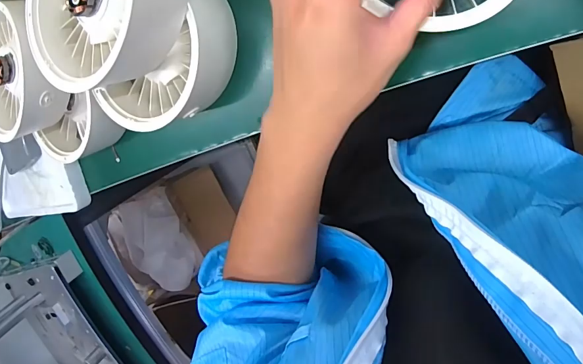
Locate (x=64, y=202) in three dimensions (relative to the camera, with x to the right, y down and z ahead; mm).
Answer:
(-317, 36, 494)

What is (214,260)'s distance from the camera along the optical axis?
413 millimetres

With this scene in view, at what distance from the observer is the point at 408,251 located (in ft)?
0.998

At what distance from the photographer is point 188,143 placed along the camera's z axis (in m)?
0.409

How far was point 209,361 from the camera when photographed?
0.334m

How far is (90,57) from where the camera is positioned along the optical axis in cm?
29.2

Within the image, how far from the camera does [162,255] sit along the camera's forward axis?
101.9cm

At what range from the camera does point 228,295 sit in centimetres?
34.6

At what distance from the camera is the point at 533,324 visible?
159mm

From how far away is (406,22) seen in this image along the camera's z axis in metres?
0.209

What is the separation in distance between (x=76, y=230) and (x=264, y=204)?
0.418 meters

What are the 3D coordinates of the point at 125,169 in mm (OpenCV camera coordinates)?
(-202, -11, 459)

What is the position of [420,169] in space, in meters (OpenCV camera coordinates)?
(0.103, -0.010, 0.310)

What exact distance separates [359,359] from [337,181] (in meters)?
0.296

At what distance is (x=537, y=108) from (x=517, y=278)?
11.27 inches

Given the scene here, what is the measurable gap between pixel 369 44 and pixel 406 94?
10.65 inches

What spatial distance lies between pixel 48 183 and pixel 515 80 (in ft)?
2.025
